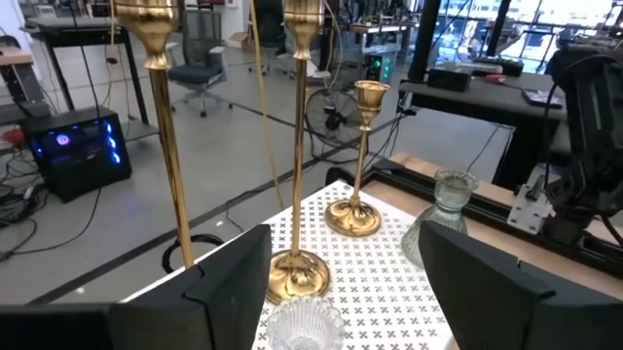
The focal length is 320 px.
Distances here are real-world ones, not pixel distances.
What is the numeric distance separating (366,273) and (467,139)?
3336 mm

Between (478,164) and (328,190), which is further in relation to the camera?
(478,164)

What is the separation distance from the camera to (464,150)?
2988 millimetres

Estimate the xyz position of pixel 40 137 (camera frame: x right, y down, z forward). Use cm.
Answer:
(-159.4, -23.6, 181.4)

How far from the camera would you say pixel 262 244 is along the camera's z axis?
0.300 ft

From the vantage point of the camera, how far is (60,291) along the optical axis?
1.423 m

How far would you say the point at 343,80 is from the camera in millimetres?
4615

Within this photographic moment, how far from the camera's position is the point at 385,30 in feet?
15.892

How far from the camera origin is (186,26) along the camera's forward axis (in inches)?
138.98

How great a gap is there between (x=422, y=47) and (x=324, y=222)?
799 millimetres

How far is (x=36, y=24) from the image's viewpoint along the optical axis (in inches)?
79.76

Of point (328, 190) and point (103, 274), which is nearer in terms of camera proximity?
point (328, 190)

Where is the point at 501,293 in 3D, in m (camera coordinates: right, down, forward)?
(0.040, 0.024, 0.066)

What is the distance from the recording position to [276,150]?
2.808m

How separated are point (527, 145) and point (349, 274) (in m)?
0.799

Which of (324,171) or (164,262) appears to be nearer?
(164,262)

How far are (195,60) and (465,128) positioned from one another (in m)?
3.135
